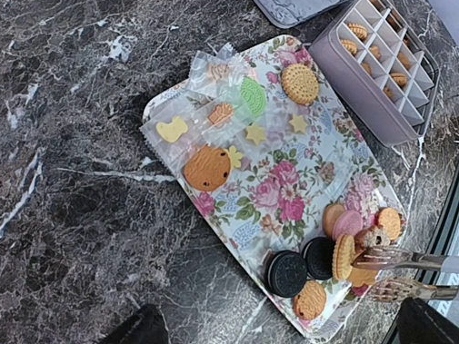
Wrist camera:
Distance, please: fingertips to the floral tray at pixel (264, 211). Answer in m. A rough figure will do. Reply in plain English. 0.21 m, roughly.
